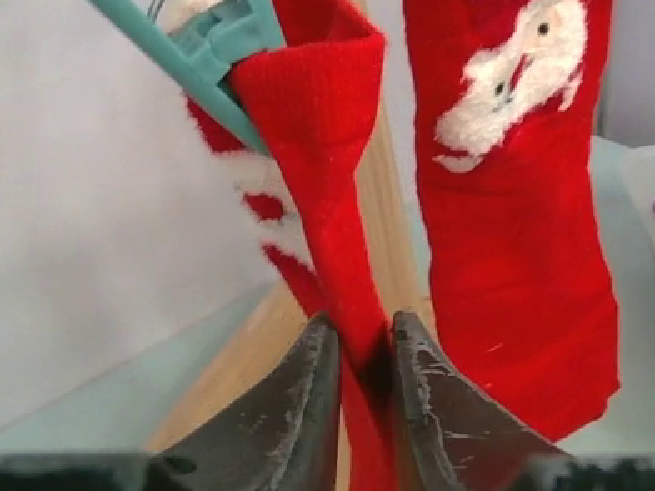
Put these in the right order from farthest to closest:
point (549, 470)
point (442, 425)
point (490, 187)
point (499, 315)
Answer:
point (499, 315), point (490, 187), point (442, 425), point (549, 470)

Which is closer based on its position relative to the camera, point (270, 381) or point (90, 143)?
point (270, 381)

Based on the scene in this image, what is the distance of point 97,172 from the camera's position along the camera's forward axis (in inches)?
23.00

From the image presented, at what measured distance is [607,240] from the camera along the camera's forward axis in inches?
27.65

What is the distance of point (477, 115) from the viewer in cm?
17.4

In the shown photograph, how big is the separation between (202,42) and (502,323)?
0.142m

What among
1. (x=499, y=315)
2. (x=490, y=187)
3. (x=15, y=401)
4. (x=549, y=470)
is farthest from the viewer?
(x=15, y=401)

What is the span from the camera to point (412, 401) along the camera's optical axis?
0.095 m

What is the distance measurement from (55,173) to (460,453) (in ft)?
1.781

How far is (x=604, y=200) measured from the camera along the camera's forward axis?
75.8cm

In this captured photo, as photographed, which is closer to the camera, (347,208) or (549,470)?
(549,470)

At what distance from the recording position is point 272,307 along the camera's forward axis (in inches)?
24.66

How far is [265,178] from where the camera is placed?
12.8 cm

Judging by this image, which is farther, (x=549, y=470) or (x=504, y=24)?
(x=504, y=24)

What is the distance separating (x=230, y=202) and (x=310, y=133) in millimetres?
562

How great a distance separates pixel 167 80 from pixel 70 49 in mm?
80

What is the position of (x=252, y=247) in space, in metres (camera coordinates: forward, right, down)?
(0.707, -0.072, 0.002)

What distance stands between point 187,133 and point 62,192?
0.370 ft

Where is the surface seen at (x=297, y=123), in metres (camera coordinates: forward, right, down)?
(0.115, -0.005, -0.019)

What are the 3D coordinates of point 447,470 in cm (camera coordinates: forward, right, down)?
(7.0, 1.2, 2.2)

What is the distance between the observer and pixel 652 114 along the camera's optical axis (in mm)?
871

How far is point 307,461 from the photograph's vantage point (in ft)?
0.258

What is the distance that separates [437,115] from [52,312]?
50.8 cm
